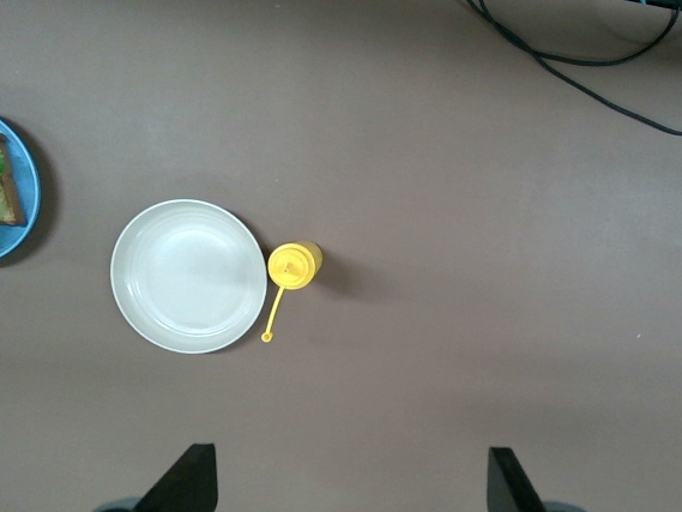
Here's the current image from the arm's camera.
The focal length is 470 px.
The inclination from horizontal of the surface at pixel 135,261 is 24°.
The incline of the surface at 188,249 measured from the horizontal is 1°.
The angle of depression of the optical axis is 84°.
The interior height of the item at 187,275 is 1.9 cm.
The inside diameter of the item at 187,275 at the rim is 18.5 cm.
